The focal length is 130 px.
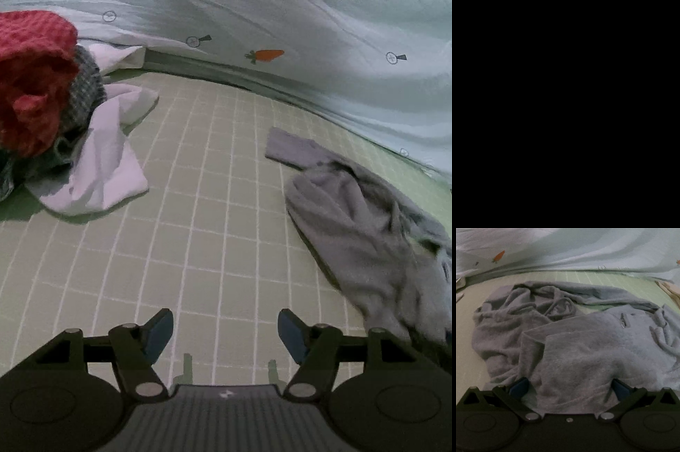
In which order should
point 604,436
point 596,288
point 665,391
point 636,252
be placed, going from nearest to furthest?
point 604,436
point 665,391
point 596,288
point 636,252

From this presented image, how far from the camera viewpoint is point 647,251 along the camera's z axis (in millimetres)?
400

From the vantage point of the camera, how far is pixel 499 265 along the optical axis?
1.390 ft

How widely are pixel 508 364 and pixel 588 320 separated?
0.11 metres

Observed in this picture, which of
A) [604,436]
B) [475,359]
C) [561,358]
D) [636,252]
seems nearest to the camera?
[604,436]

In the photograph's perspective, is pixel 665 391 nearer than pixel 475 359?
Yes

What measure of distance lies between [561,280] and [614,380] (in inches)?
14.46

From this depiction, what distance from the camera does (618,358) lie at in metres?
0.12

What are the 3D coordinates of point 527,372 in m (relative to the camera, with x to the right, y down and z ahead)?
(-0.042, 0.033, 0.124)

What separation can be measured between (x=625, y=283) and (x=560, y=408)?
1.509 feet

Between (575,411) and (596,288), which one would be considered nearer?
(575,411)

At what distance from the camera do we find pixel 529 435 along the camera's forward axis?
0.04 metres

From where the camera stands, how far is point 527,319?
0.17 metres

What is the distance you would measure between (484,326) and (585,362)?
165mm

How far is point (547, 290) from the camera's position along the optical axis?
0.27 metres

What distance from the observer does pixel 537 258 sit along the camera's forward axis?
43.2 centimetres

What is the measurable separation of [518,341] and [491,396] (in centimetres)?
9.5

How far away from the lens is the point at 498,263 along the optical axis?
16.37 inches

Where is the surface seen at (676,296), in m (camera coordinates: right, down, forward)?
(0.449, -0.192, 0.371)

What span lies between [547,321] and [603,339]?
75 millimetres

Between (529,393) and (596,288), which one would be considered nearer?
(529,393)

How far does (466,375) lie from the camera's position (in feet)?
0.50

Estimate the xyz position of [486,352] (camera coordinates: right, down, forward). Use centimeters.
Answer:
(-11.4, 1.5, 15.3)
